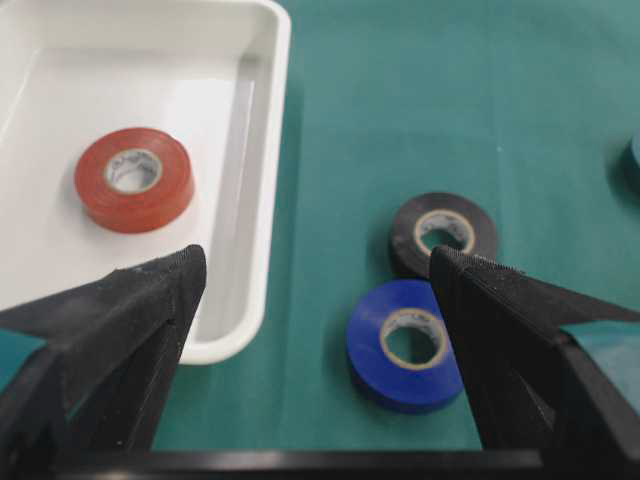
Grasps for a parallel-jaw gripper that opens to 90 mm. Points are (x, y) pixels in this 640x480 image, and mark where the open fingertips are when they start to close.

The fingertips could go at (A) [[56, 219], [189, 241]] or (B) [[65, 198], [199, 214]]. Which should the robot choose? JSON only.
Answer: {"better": "B", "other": "slips"}

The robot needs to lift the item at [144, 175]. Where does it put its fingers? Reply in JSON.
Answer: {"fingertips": [[70, 207], [203, 167]]}

